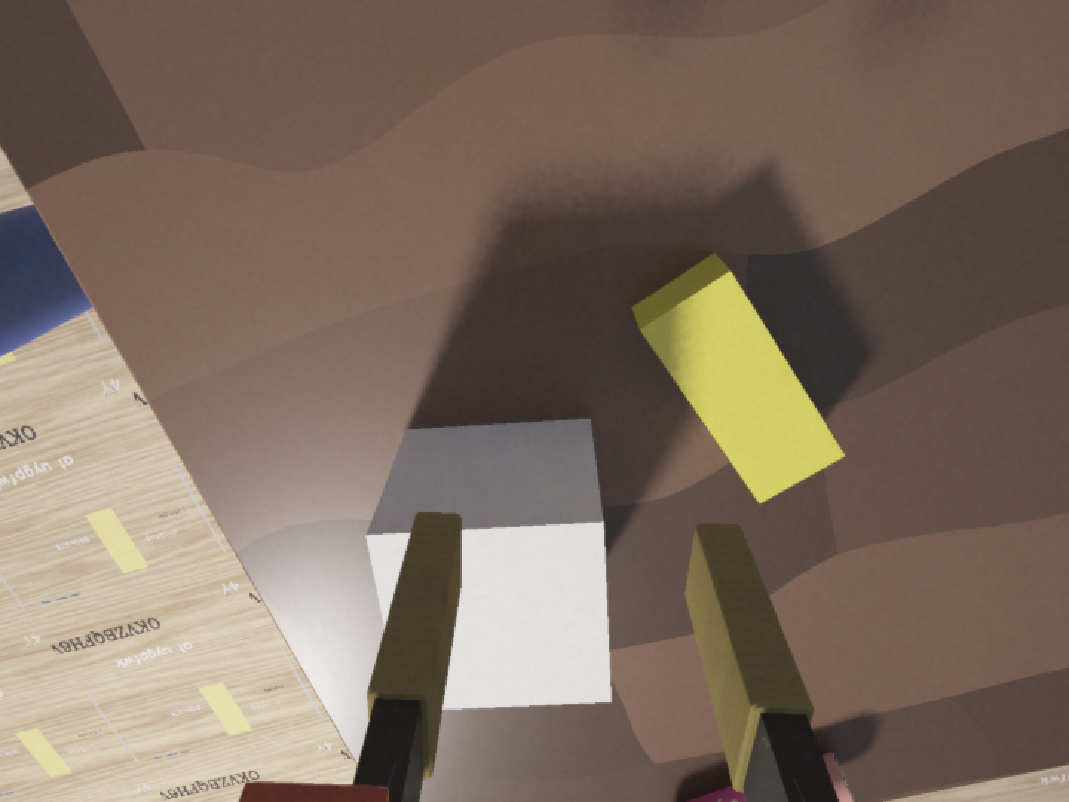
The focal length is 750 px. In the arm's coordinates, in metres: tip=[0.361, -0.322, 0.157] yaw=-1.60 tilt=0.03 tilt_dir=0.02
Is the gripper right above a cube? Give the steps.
Cube: at (510, 557)
Where the gripper would land: (565, 390)
Gap right in the image ≈ -0.013 m
Gap up in the image ≈ -0.019 m
Image right, in the arm's axes = (cos(yaw), sin(yaw)) = (cos(-1.60), sin(-1.60)) = (-0.029, -1.000)
Image up, in the arm's axes = (-sin(yaw), cos(yaw)) = (1.000, -0.029)
Move = gap right · image right + gap up · image up = -0.013 · (-0.029, -1.000) + (-0.019) · (1.000, -0.029) = (-0.019, 0.014) m
Target = tip + move = (0.361, -0.322) + (-0.019, 0.014) = (0.342, -0.308) m
Distance to move = √((-0.019)² + 0.014²) = 0.024 m
Lined up (within 0.02 m)? 0.024 ≥ 0.02, so no
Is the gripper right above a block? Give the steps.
Block: at (737, 379)
Where the gripper would land: (565, 390)
Gap right in the image ≈ 0.044 m
Gap up in the image ≈ 0.014 m
Image right, in the arm's axes = (cos(yaw), sin(yaw)) = (cos(-1.60), sin(-1.60)) = (-0.029, -1.000)
Image up, in the arm's axes = (-sin(yaw), cos(yaw)) = (1.000, -0.029)
Move = gap right · image right + gap up · image up = 0.044 · (-0.029, -1.000) + 0.014 · (1.000, -0.029) = (0.013, -0.044) m
Target = tip + move = (0.361, -0.322) + (0.013, -0.044) = (0.374, -0.366) m
Distance to move = √(0.013² + (-0.044)²) = 0.046 m
Lined up (within 0.02 m)? 0.046 ≥ 0.02, so no
